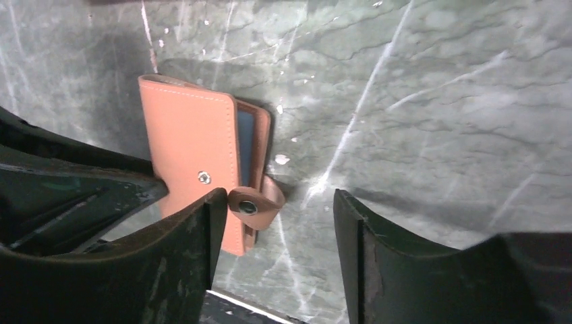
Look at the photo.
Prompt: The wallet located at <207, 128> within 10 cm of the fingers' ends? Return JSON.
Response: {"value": true}

